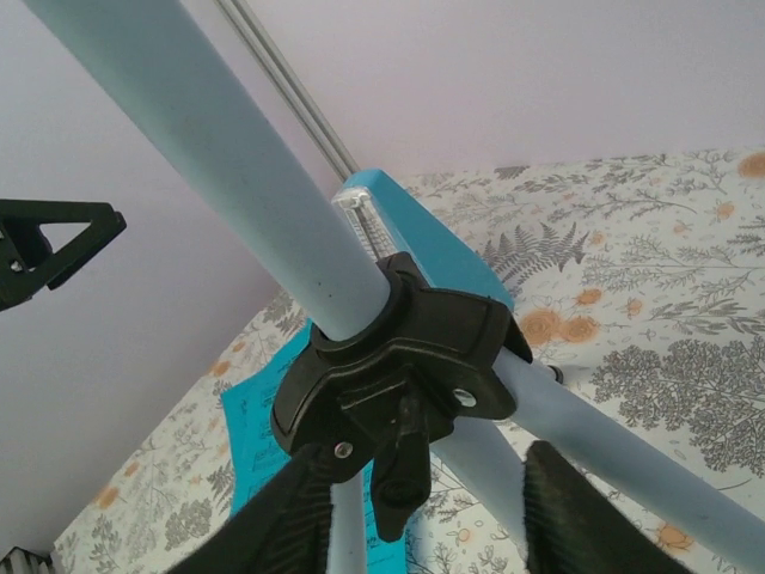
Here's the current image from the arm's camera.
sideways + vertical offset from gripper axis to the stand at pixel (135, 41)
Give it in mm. 52 mm to the left and 73 mm up
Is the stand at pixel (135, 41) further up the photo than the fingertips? Yes
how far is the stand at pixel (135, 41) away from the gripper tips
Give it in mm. About 93 mm
